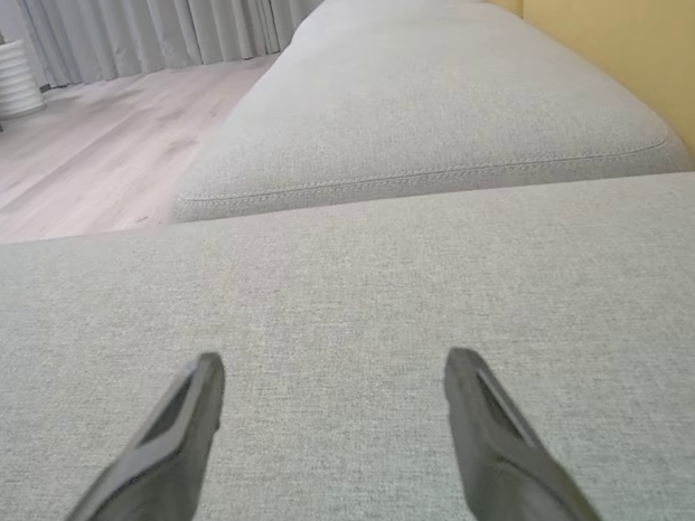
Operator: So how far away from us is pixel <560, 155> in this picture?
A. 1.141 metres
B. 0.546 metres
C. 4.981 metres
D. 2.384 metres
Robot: B.
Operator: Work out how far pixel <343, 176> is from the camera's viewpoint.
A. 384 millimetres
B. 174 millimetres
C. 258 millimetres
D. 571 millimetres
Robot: D.
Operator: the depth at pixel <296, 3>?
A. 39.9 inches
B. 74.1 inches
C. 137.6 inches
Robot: C.
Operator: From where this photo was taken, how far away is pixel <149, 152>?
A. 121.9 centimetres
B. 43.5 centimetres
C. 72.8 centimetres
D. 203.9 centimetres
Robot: D.
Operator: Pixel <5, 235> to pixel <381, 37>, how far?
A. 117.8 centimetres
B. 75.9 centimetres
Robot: A.
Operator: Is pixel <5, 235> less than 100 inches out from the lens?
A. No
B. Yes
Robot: B.
